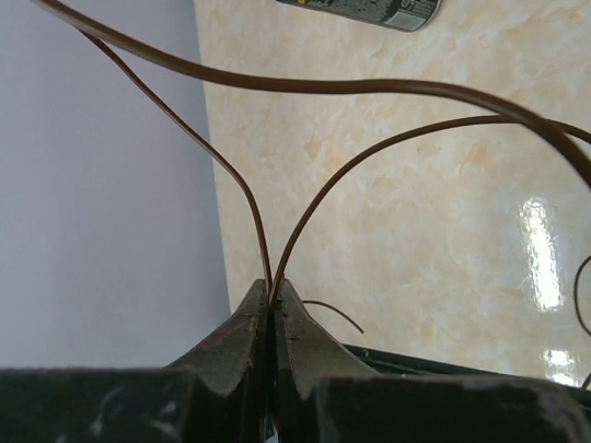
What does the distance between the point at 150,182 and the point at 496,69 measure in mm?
640

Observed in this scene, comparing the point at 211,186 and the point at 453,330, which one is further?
the point at 211,186

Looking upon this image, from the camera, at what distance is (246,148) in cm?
69.0

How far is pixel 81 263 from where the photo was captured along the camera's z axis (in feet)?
2.38

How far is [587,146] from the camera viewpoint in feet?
0.92

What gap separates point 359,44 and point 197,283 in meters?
0.55

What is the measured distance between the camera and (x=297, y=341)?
9.0cm

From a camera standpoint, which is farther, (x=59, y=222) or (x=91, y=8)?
(x=91, y=8)

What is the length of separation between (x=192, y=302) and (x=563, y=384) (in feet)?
2.12

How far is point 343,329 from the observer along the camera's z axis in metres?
0.51

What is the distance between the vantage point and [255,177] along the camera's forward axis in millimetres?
672

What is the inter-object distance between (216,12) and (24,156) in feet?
1.35

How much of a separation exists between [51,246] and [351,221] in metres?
0.52

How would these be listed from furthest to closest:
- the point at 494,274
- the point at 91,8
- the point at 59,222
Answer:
the point at 91,8 → the point at 59,222 → the point at 494,274

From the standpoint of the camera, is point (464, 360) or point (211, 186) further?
point (211, 186)

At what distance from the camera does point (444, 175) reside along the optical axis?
376mm

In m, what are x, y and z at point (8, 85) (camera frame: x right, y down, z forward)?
(-0.480, -0.227, 0.700)

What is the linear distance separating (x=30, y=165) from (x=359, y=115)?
0.57 meters

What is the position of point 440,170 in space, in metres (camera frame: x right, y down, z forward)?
(0.127, -0.045, 0.380)

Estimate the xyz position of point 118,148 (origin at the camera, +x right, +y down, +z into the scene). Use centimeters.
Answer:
(-32.6, -13.5, 78.1)

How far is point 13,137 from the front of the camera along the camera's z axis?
0.69 m

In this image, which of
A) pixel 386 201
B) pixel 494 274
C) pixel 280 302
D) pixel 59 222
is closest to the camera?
pixel 280 302

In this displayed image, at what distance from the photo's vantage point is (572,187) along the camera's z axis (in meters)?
0.29
